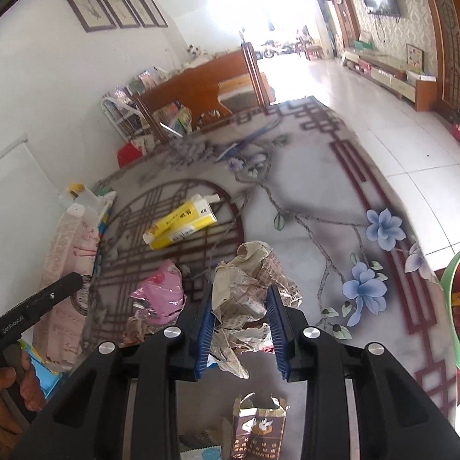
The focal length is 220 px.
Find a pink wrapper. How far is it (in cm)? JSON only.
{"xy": [161, 294], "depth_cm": 21.7}
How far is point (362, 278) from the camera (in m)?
0.221
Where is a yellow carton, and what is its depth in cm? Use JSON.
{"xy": [180, 223], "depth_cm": 33.6}
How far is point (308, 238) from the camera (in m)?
0.277
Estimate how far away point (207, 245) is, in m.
0.335
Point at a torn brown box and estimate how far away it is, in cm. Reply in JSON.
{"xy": [258, 425], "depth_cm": 14.9}
